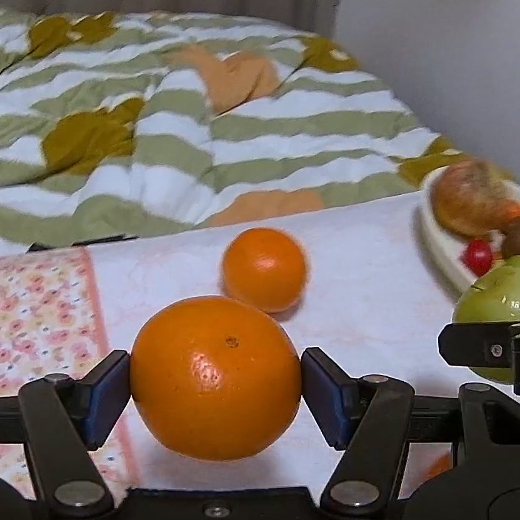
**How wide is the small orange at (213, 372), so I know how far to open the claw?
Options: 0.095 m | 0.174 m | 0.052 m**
0.052 m

